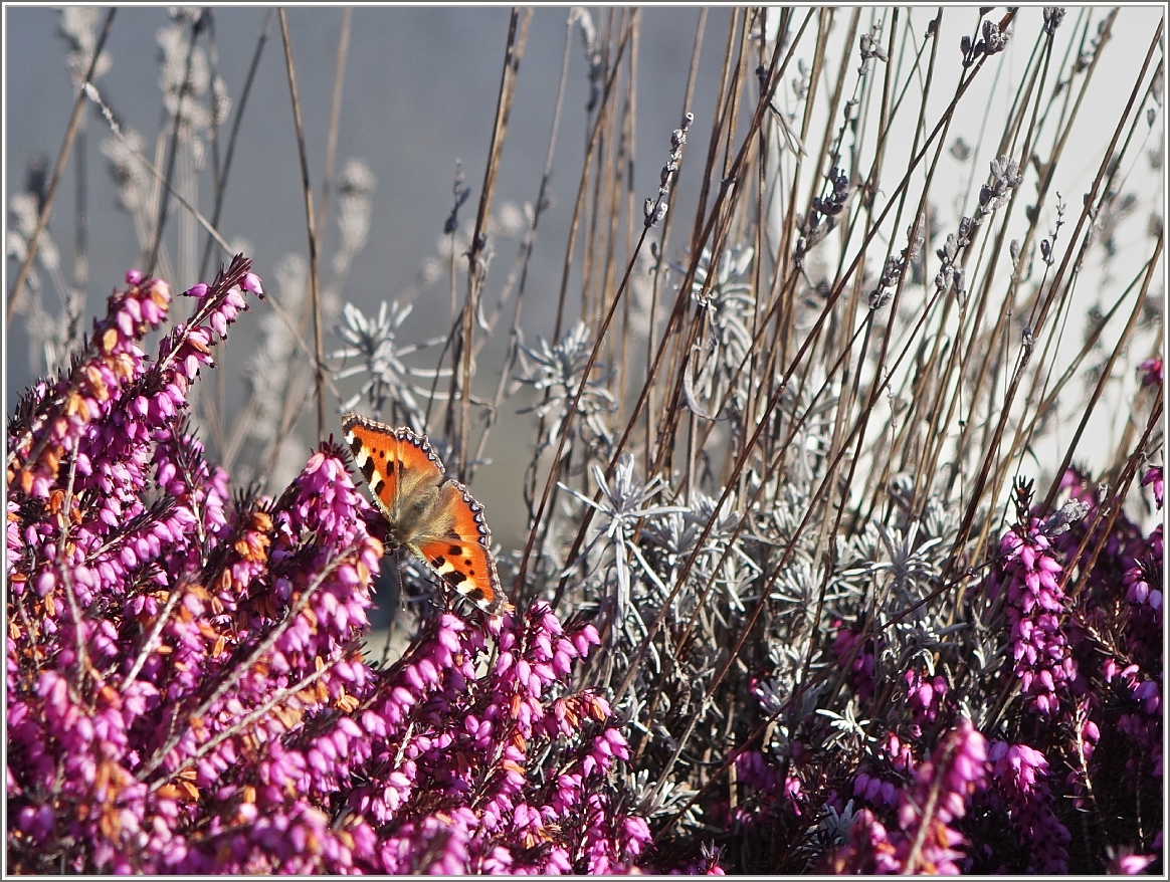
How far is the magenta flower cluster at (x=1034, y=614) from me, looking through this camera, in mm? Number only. 346
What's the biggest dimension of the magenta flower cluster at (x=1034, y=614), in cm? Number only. 4.5
